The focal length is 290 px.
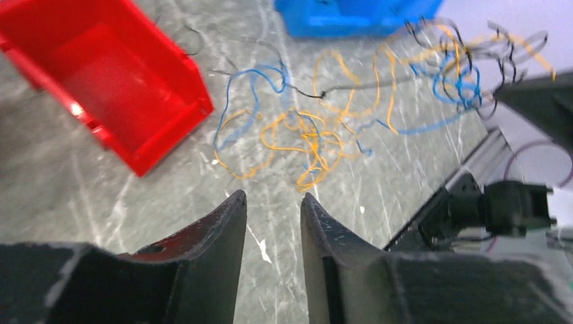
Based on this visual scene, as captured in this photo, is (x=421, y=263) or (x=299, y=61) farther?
(x=299, y=61)

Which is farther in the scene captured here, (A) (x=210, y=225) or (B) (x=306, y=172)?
(B) (x=306, y=172)

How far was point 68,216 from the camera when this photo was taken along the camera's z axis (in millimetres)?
299

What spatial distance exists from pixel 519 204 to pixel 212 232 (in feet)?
1.652

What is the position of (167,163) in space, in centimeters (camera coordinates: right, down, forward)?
(-14.3, 0.0, 35.3)

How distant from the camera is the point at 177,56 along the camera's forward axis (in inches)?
11.97

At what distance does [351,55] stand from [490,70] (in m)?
0.362

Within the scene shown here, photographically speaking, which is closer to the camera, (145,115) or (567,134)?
(567,134)

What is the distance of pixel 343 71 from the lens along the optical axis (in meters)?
0.509

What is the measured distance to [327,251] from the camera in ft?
0.248

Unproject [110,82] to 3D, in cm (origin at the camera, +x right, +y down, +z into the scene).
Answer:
(-20.6, -9.5, 33.9)

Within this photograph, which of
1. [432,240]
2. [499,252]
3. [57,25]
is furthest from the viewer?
[499,252]

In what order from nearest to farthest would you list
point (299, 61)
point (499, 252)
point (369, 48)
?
1. point (299, 61)
2. point (369, 48)
3. point (499, 252)

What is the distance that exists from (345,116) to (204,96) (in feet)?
0.813

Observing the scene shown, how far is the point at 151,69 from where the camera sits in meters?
0.361

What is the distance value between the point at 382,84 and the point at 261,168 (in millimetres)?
303

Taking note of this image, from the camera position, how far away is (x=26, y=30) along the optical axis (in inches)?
10.58

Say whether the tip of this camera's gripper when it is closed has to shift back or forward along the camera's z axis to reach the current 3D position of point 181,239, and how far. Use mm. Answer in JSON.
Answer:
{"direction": "back", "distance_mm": 64}

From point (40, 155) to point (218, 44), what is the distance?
253 millimetres

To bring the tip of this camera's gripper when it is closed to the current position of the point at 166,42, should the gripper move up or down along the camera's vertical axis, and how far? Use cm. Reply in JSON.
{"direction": "up", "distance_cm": 14.3}

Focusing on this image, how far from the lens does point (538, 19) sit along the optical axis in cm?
54.7

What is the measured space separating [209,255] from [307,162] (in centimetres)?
36.6

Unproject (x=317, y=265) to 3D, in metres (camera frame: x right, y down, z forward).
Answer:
(0.009, 0.028, 0.079)

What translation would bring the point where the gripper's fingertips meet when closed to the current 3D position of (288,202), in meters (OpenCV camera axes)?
(0.010, 0.037, 0.264)

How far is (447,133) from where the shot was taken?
60.7cm

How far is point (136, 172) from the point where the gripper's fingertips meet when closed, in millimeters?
213

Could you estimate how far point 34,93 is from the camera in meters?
0.306
